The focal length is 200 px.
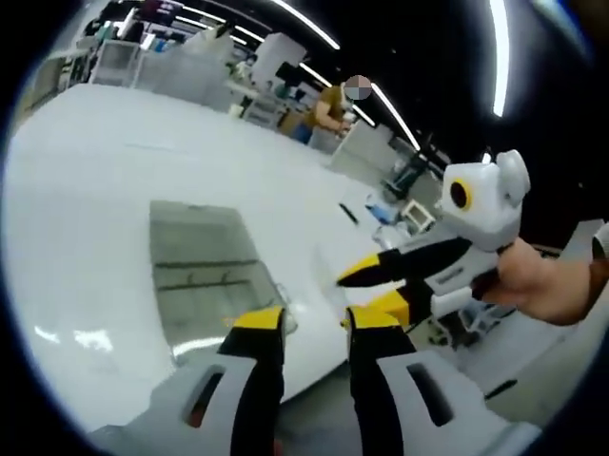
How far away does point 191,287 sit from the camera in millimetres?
228

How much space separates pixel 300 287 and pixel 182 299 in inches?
8.30

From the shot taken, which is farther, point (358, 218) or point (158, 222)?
point (358, 218)

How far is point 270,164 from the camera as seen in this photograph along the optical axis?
2.379 feet

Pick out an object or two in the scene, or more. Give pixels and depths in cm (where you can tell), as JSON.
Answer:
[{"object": "box", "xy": [205, 275], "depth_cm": 23.7}, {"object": "standing person", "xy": [332, 106]}]

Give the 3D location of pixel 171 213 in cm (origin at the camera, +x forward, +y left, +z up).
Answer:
(26.0, 22.1, 1.2)

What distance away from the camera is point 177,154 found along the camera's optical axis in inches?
16.55

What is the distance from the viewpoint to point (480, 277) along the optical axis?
0.107 m

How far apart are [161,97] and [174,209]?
0.869m

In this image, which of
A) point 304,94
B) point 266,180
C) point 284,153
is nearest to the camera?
point 266,180

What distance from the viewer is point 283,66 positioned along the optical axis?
307.9cm

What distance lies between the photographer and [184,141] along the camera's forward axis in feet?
1.592

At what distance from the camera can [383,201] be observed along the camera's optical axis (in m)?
1.382

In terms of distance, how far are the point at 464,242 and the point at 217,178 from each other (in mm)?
505

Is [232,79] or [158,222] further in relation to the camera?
[232,79]

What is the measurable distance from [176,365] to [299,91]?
494.6 centimetres

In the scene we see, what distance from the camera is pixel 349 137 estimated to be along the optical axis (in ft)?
3.667

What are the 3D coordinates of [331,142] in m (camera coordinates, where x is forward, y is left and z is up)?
(1.575, -0.151, 0.648)
